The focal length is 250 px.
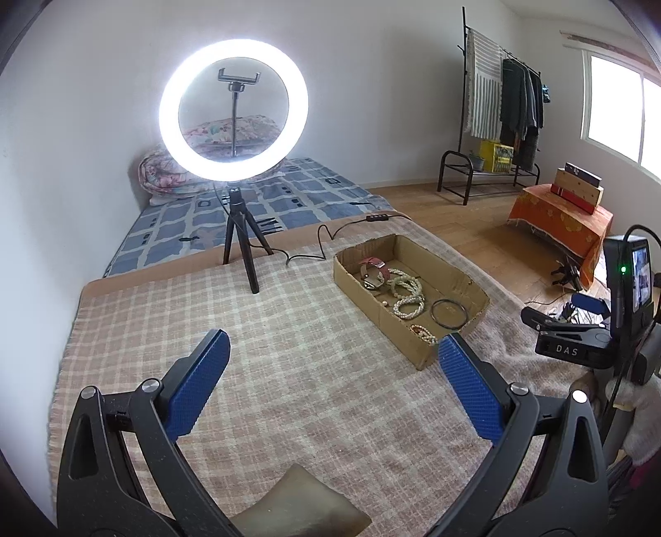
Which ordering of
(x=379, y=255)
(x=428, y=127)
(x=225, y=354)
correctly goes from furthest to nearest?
1. (x=428, y=127)
2. (x=379, y=255)
3. (x=225, y=354)

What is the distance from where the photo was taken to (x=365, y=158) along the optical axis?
1.86 m

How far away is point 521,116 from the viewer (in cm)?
146.4

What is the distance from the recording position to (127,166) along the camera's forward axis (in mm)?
816

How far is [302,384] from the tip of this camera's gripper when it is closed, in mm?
238

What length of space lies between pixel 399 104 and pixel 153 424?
2.16m

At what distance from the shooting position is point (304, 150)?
5.418 feet

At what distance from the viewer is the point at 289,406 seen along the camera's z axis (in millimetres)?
292

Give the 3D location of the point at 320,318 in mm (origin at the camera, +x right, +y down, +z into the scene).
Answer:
(-18, 98, 427)

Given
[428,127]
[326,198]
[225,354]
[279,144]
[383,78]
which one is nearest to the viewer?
[225,354]

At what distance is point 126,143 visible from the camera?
0.79 m

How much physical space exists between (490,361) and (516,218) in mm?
1568

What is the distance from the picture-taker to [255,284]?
1.614 feet

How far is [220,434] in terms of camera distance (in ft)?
0.81

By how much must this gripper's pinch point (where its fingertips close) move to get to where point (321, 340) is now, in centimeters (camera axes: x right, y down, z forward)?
(-1.5, 9.1, 25.9)

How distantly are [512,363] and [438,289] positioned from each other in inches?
8.37

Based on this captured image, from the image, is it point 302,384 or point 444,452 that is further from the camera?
point 302,384

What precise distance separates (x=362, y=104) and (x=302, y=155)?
59.9cm

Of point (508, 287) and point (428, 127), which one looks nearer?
point (508, 287)

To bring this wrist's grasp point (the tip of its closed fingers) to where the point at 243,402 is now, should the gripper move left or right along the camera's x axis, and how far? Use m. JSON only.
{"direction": "left", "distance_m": 0.118}

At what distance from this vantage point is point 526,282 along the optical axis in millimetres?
986

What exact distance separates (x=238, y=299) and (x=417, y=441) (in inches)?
15.43

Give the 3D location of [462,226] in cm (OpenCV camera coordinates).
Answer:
(83.4, -21.7, 146.3)

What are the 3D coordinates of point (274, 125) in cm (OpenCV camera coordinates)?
(-25.8, -62.1, 103.5)

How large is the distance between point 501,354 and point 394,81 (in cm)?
197.7

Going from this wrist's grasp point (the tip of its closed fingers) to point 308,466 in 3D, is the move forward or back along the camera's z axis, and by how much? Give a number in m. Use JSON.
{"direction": "forward", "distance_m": 0.092}

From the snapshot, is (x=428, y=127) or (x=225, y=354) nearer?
(x=225, y=354)
